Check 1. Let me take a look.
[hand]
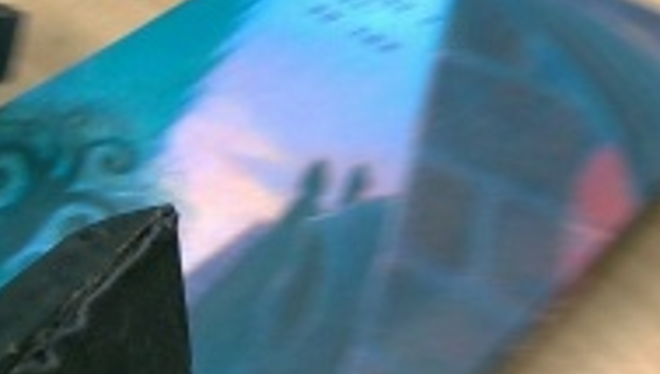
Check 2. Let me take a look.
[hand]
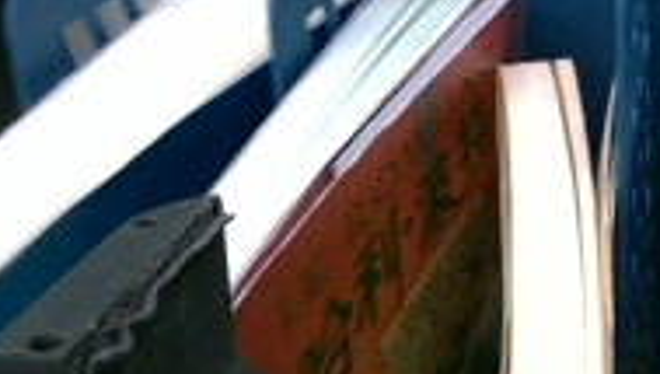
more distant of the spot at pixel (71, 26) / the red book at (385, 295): the spot at pixel (71, 26)
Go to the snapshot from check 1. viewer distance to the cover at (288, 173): 7.9 inches
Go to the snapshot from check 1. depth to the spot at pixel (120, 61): 9.7 inches
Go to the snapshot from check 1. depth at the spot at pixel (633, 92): 7.8 inches
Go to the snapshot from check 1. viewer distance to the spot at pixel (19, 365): 2.6 inches
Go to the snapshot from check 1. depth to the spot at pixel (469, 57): 8.6 inches
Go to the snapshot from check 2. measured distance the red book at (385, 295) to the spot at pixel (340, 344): 0.8 inches
